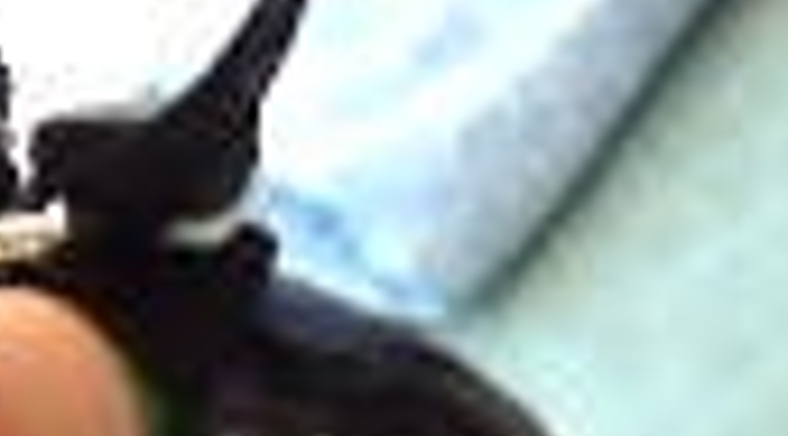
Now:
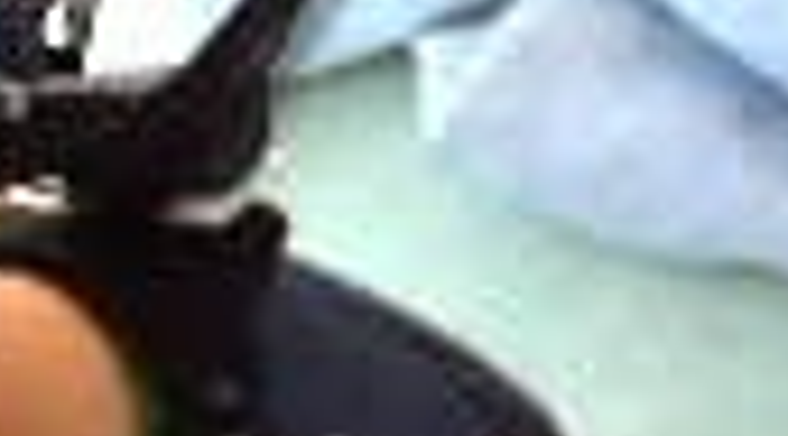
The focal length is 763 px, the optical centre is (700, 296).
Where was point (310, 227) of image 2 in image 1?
hidden
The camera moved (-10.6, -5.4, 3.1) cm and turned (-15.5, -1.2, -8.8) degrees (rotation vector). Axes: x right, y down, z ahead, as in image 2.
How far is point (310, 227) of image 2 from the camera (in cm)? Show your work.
Same point in image 1: hidden, so can't triangulate
Estimated depth ≈ 20.8 cm
